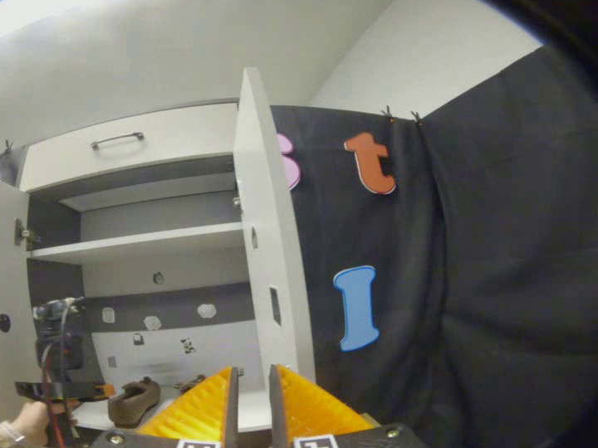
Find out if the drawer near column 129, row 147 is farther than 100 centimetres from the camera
No
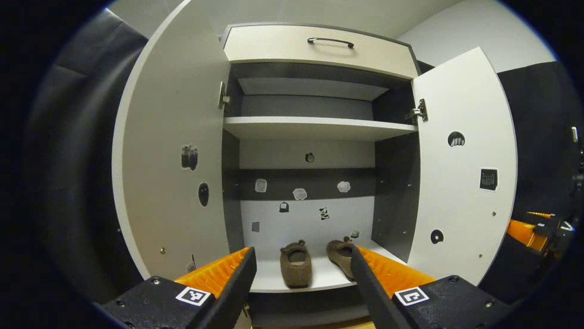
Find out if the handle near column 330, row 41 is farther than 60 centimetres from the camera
No
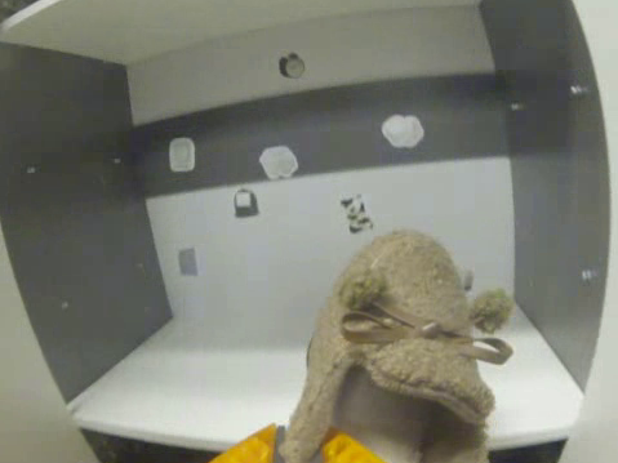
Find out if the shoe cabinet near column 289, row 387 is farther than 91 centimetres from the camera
No
